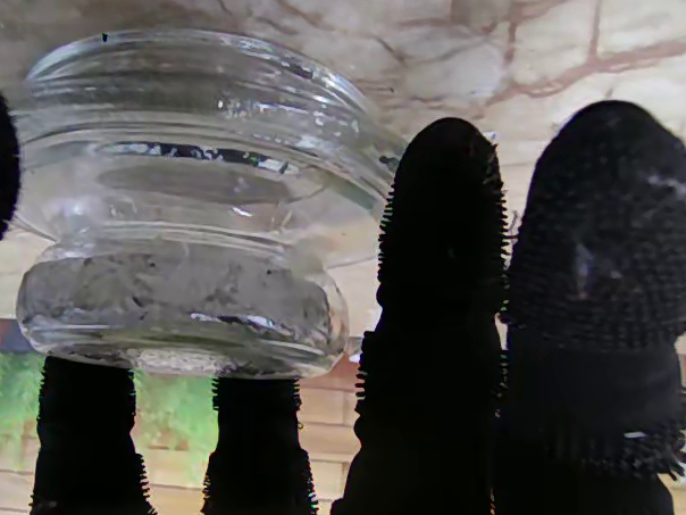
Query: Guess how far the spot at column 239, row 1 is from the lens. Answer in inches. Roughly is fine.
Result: Close to 4 in.
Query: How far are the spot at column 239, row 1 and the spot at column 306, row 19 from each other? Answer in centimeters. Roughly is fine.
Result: I get 1 cm.
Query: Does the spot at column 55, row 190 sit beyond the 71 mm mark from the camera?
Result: yes
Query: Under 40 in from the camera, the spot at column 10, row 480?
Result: yes
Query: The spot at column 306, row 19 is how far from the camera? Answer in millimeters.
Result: Looks like 97 mm.
